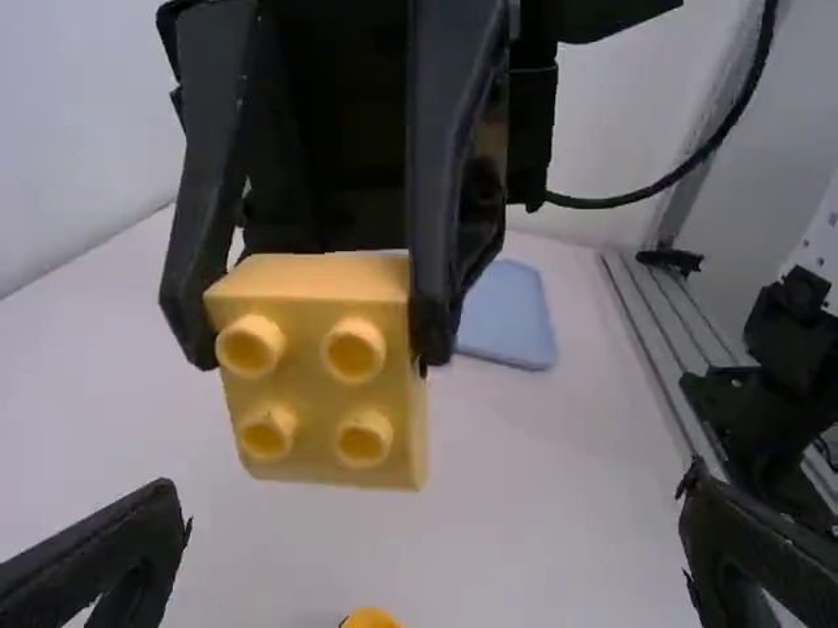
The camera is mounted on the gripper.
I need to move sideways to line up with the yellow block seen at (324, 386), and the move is 17 millimeters to the left.
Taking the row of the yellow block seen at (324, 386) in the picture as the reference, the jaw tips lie below it.
